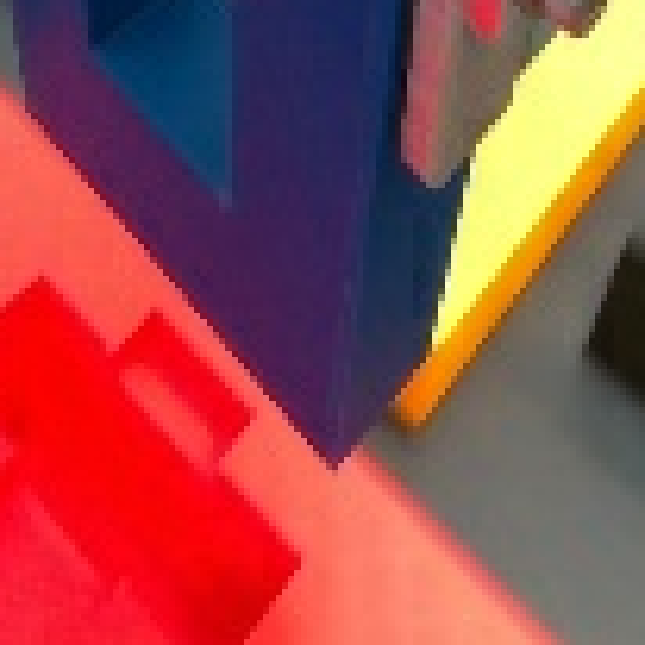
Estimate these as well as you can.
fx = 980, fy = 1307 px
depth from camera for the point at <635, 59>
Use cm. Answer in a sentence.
The point at <635, 59> appears at a camera distance of 40.4 cm.

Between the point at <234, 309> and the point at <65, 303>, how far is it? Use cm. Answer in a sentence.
From the point at <65, 303> to the point at <234, 309> it is 11.3 cm.

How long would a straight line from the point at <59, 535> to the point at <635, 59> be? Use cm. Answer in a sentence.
The vector from the point at <59, 535> to the point at <635, 59> has a length of 27.4 cm.

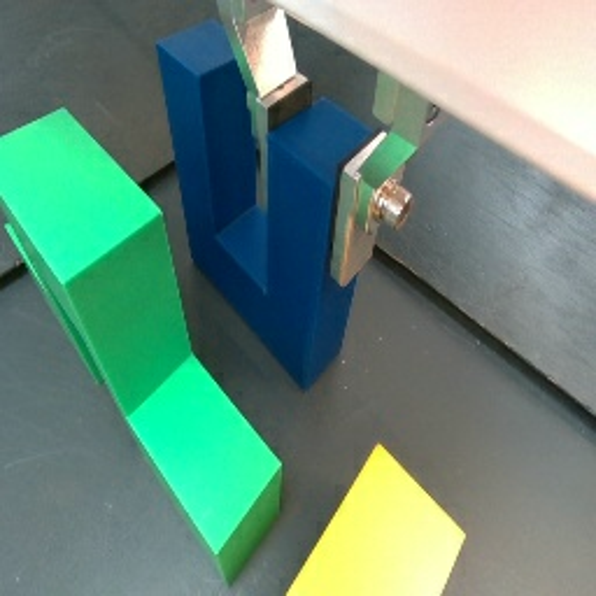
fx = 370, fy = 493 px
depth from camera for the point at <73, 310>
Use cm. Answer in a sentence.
The point at <73, 310> appears at a camera distance of 10.0 cm.

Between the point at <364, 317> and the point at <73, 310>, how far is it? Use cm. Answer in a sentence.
From the point at <73, 310> to the point at <364, 317> it is 15.7 cm.

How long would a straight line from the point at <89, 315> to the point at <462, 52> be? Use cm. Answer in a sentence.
The vector from the point at <89, 315> to the point at <462, 52> has a length of 10.0 cm.

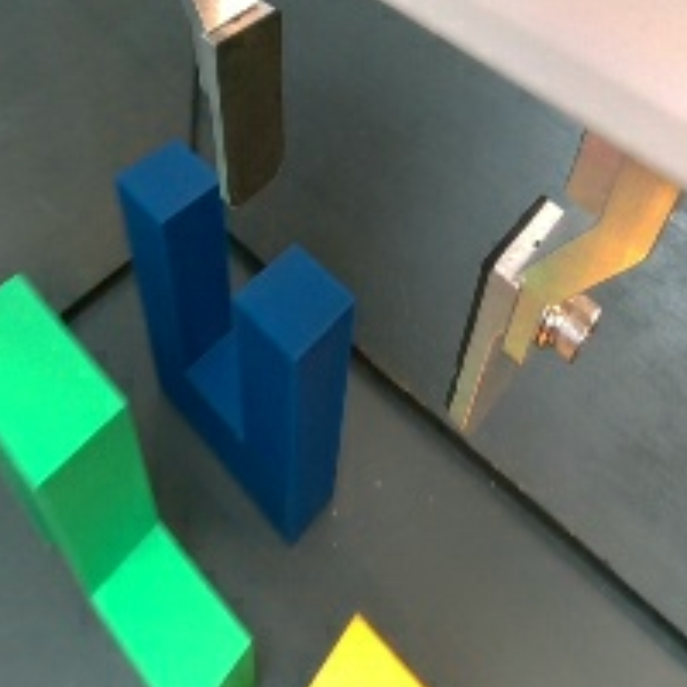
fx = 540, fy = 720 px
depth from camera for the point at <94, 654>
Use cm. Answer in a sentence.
The point at <94, 654> appears at a camera distance of 21.0 cm.

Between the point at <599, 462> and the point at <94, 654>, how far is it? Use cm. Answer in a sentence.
From the point at <94, 654> to the point at <599, 462> it is 22.9 cm.

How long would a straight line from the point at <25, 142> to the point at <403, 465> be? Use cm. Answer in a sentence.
The vector from the point at <25, 142> to the point at <403, 465> has a length of 23.8 cm.

